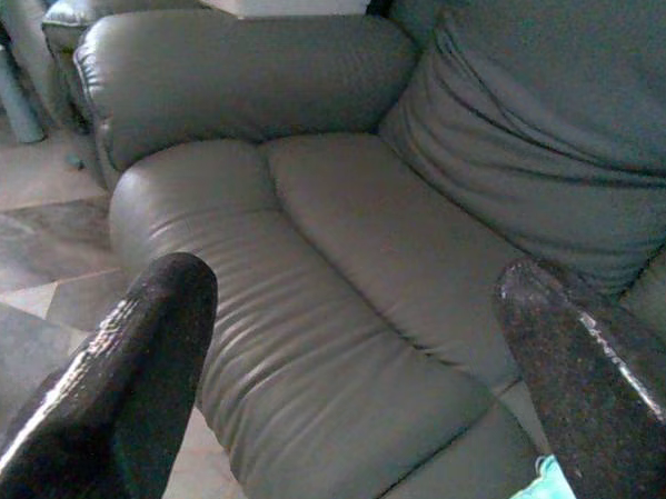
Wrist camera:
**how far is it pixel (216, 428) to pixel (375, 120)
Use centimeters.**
65.2 centimeters

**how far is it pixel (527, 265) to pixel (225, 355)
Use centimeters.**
44.8 centimeters

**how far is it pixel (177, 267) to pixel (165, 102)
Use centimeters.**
67.3 centimeters

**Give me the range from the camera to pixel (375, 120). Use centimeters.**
91.1 centimeters

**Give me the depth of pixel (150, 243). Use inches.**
23.8 inches

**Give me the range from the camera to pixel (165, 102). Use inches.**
26.8 inches

